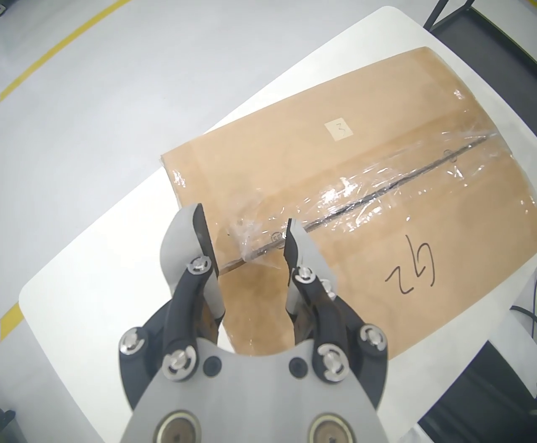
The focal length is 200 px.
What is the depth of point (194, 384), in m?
0.05
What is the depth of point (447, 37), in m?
0.62
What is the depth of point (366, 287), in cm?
15.3
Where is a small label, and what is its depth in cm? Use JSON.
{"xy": [340, 129], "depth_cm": 17.7}
